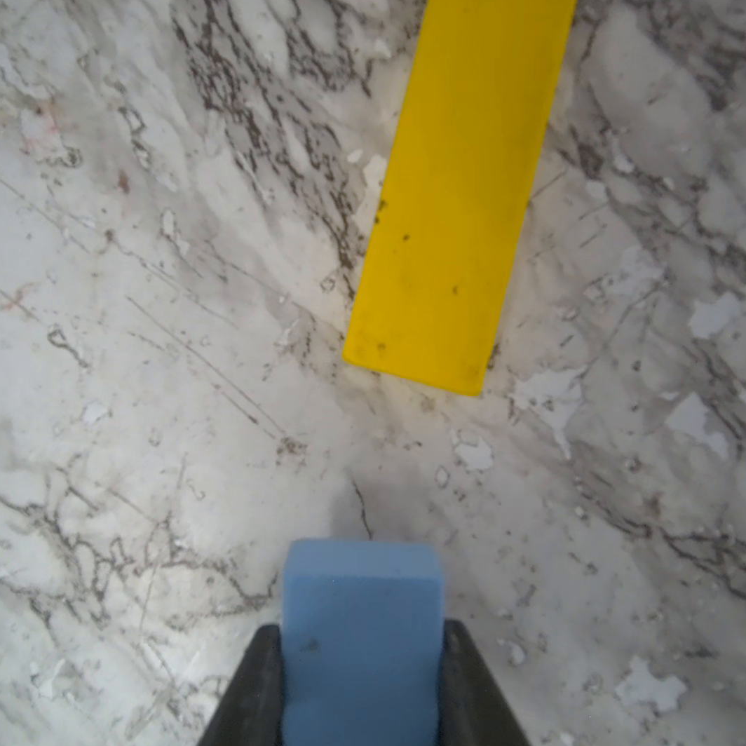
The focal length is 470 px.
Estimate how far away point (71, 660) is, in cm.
11.2
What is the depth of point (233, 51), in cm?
11.0
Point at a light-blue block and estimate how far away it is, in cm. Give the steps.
Position in the image: (360, 589)
Opposite edges: (285, 674), (438, 674)
Apparent size = 438 - 285 = 153 px
Physical size ~ 2.7 cm
Depth = focal length * physical size / apparent size = 470 * 2.7 / 153 = 8.3 cm
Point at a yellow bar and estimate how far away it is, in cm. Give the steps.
Position in the image: (496, 16)
Opposite edges: (393, 149), (531, 183)
Apparent size = sqrt((531 - 393)**2 + (183 - 149)**2) = 142 px
Physical size ~ 2.9 cm
Depth = focal length * physical size / apparent size = 470 * 2.9 / 142 = 9.6 cm
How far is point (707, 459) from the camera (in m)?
0.113
